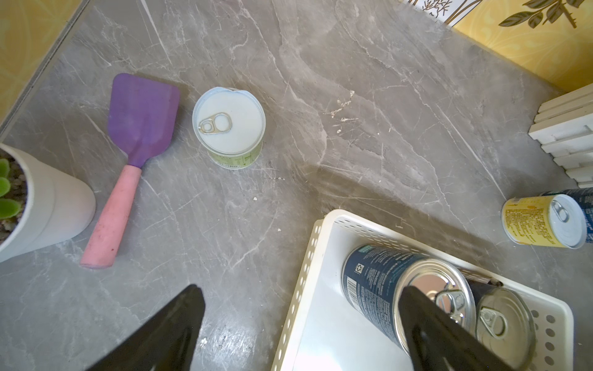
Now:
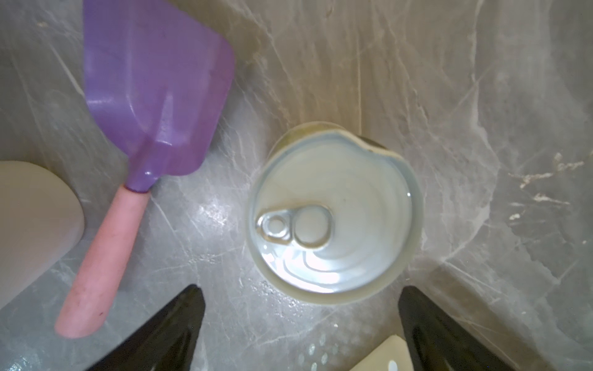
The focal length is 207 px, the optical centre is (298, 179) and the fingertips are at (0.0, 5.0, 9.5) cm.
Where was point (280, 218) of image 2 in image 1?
[208, 123]
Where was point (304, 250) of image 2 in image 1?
[222, 135]
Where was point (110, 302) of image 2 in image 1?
[118, 243]
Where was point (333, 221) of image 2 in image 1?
[230, 118]
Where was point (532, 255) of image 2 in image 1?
[360, 147]
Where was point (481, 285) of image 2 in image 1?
[347, 172]
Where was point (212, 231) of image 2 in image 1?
[182, 186]
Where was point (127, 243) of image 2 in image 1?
[130, 197]
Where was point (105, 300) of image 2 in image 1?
[116, 236]
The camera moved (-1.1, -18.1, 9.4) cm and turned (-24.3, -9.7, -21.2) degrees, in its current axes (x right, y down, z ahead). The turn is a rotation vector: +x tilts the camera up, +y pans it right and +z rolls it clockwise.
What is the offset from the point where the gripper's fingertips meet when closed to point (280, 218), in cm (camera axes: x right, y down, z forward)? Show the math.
Match in image 1: (208, 123)
Lens distortion: small
Corrected for the turn = (208, 123) rotated by (24.3, 9.7, 21.2) degrees = (278, -15)
Shift in y = -15 - 218 = -233 px
Pixels from centre = -15 - 179 = -194 px
Depth = (focal length × move down - pixels from centre × move ahead) / shift = (207 × (-18.1) - (-194) × 9.4) / (-233) = (-3746.7 - (-1823.6)) / (-233) = -1923.1 / (-233) = 8.3 cm
Right of the camera = (x - centre x) × depth / focal length = (280 - 298) × 8.3 / 207 = -0.7 cm
Down from the camera = (y - centre y) × depth / focal length = (218 - 179) × 8.3 / 207 = 1.6 cm
From the fingertips = (right, down, depth) - fingertips = (-0.7, 1.6, 8.3) - (0.0, 5.0, 9.5) = (-0.7, -3.4, -1.2) cm
Would closing now pinch that exact spot? no
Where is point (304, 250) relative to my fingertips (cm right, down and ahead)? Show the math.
Match in image 1: (222, 135)
Lens distortion: small
Corrected for the turn = (222, 135) rotated by (24.3, 9.7, 21.2) degrees = (289, 8)
Shift in y = 8 - 250 = -242 px
Pixels from centre = 8 - 179 = -171 px
Depth = (focal length × move down - pixels from centre × move ahead) / shift = (207 × (-18.1) - (-171) × 9.4) / (-242) = (-3746.7 - (-1607.4)) / (-242) = -2139.3 / (-242) = 8.8 cm
Right of the camera ≈ 0.3 cm
Down from the camera ≈ 2.8 cm
From the fingertips = (right, down, depth) - fingertips = (0.3, 2.8, 8.8) - (0.0, 5.0, 9.5) = (0.3, -2.2, -0.7) cm
Would closing now pinch that exact spot? no
